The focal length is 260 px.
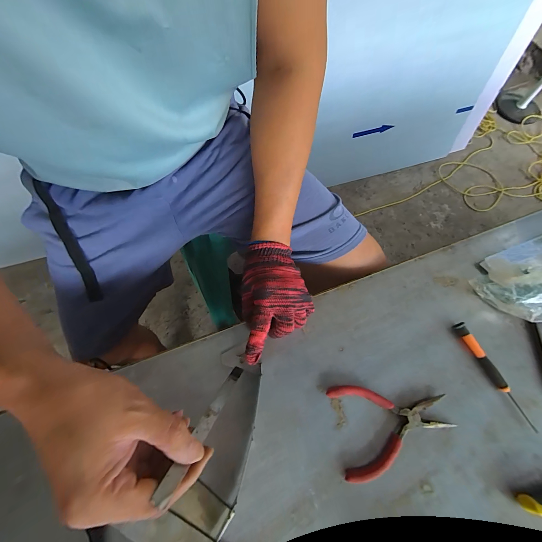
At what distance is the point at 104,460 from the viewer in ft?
0.561

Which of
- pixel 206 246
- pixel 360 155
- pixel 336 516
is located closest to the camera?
pixel 336 516

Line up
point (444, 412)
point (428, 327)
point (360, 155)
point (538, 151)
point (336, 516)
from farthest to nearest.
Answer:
point (538, 151) → point (360, 155) → point (428, 327) → point (444, 412) → point (336, 516)

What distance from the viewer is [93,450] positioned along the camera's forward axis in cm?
16.9

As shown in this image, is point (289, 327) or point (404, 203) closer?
point (289, 327)

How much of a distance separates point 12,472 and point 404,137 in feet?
5.690

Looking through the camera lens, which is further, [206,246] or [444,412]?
[206,246]

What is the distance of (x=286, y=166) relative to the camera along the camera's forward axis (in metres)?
0.346

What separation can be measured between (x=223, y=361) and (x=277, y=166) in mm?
269

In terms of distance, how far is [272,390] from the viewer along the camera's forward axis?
34.0 centimetres

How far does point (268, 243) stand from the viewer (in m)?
0.375

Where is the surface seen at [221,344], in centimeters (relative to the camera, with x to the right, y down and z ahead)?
(-6.8, 10.2, 36.6)

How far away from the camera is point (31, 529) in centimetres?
27.6

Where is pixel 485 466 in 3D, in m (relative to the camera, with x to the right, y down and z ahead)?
(0.260, 0.236, 0.319)

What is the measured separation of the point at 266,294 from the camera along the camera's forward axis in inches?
13.03

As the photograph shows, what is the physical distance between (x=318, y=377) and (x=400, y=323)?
0.486ft

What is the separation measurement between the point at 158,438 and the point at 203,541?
0.593 feet

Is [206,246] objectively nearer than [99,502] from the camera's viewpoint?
No

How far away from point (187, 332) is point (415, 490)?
96.4cm

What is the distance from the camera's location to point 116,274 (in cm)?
47.1

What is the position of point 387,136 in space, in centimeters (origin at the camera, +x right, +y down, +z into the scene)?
(58.8, -68.0, 133.1)

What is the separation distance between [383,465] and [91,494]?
0.289m

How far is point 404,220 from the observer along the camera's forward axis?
1.371 m
